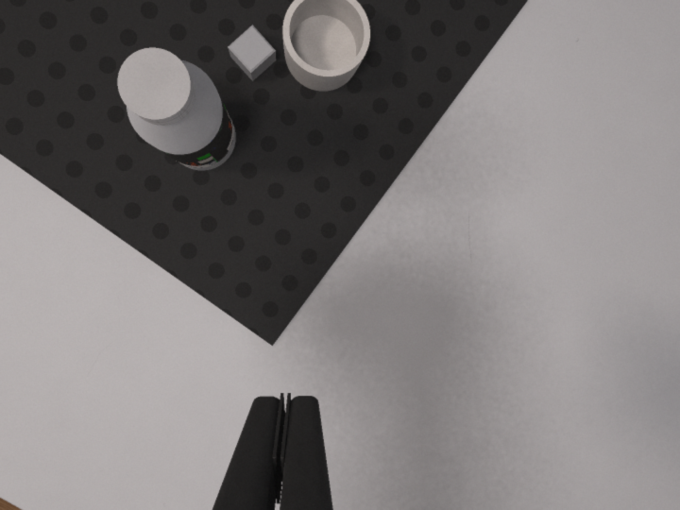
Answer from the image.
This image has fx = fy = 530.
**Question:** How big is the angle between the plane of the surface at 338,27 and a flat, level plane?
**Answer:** 1 deg

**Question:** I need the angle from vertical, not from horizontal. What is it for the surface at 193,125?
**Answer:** 21 deg

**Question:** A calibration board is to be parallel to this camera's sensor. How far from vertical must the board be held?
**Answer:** 83 deg

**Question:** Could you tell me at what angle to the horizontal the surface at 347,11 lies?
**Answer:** 89 deg

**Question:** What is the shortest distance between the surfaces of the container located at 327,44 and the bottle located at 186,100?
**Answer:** 5 centimetres

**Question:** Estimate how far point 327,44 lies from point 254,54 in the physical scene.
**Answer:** 5 centimetres

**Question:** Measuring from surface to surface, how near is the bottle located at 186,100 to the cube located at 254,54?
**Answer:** 3 centimetres

